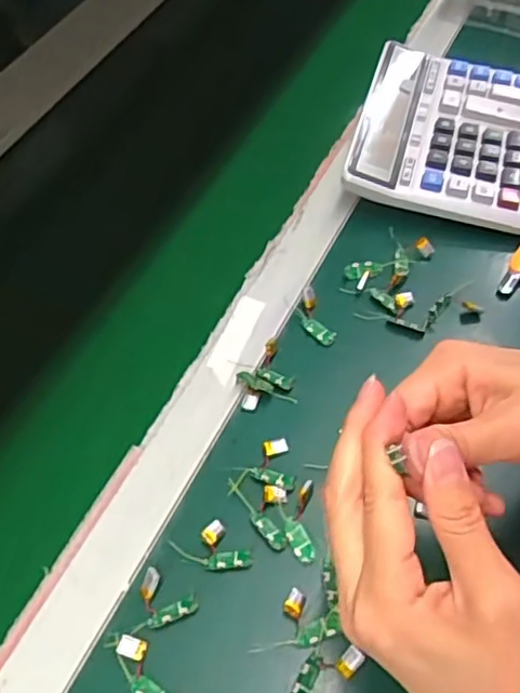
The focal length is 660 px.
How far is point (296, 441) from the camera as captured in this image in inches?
17.22

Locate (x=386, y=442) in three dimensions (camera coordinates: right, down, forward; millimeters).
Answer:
(50, 38, 261)

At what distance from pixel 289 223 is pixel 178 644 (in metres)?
0.321

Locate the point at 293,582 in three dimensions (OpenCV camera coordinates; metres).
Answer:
(0.020, 0.136, 0.392)

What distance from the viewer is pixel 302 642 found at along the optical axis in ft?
1.235

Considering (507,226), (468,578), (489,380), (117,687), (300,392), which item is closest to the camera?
(468,578)

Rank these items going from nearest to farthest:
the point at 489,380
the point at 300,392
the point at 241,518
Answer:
the point at 489,380 → the point at 241,518 → the point at 300,392

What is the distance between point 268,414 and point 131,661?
16.3cm

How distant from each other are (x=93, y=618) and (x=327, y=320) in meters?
0.244

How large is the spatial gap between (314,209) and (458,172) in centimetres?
12.0

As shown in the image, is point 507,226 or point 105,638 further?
point 507,226

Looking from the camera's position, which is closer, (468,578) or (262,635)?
(468,578)

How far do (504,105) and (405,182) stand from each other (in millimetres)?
123

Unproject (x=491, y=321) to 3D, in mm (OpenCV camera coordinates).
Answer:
(169, -18, 475)

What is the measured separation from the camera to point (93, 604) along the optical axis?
403mm

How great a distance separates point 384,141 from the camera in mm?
534

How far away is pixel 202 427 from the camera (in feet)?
1.485

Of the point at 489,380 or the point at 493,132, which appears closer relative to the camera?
the point at 489,380

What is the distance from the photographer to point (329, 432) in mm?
440

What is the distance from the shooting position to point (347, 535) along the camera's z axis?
25.9cm

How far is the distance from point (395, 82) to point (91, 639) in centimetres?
48.5

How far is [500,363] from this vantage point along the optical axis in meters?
0.280

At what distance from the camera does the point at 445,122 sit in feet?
1.778
